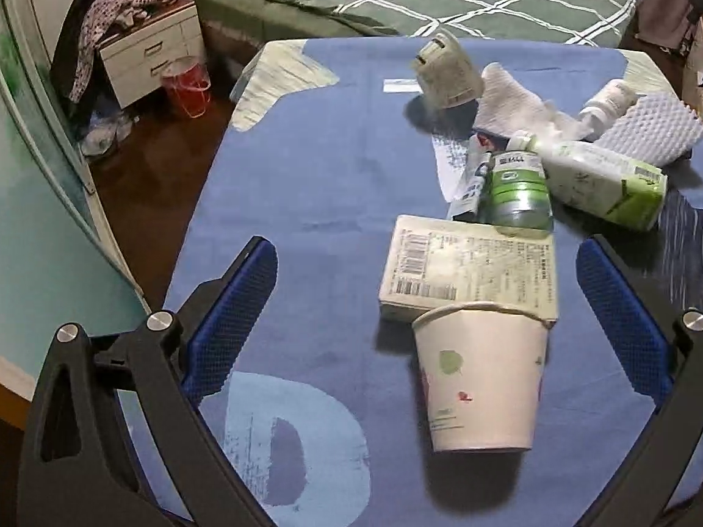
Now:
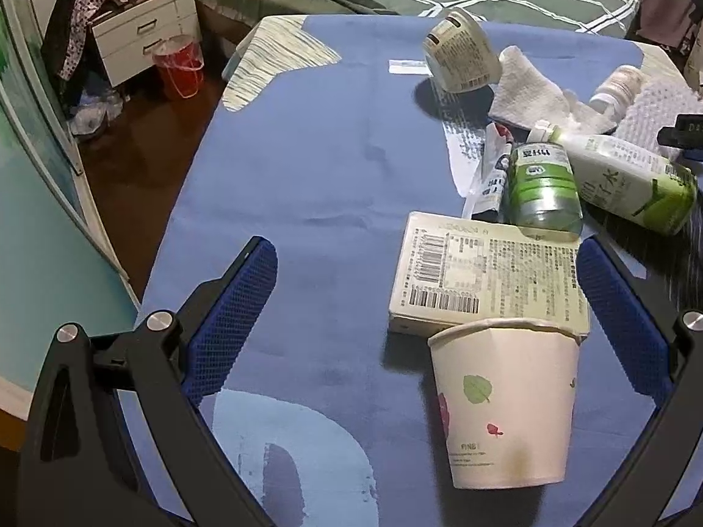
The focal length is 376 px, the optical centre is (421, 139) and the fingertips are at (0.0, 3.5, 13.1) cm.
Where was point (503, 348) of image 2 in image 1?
[473, 327]
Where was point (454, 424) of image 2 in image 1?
[432, 393]
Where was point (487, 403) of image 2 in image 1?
[459, 374]
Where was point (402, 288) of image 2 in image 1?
[390, 279]
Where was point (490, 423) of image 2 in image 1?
[461, 391]
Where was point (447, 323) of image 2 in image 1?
[427, 308]
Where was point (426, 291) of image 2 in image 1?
[410, 282]
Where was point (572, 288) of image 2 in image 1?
[542, 279]
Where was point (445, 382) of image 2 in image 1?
[425, 359]
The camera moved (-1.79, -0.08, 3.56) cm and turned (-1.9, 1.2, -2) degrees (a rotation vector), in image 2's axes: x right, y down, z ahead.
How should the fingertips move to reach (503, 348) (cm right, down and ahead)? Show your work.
Same point in image 1: (473, 327)
Lens distortion: too large to triangulate
Estimated depth ≈ 15.2 cm
Right of the camera ≈ 3.8 cm
Down from the camera ≈ 9.7 cm
From the fingertips = (right, down, depth) − fingertips = (3.8, 9.7, 15.2) − (0.0, 3.5, 13.1) = (3.8, 6.2, 2.1) cm
Between the fingers? no
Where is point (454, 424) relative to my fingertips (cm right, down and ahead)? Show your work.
Same point in image 1: (432, 393)
Lens distortion: too large to triangulate
Estimated depth ≈ 13.6 cm
Right of the camera ≈ 1.5 cm
Down from the camera ≈ 13.1 cm
From the fingertips = (right, down, depth) − fingertips = (1.5, 13.1, 13.6) − (0.0, 3.5, 13.1) = (1.5, 9.6, 0.5) cm
Between the fingers? no
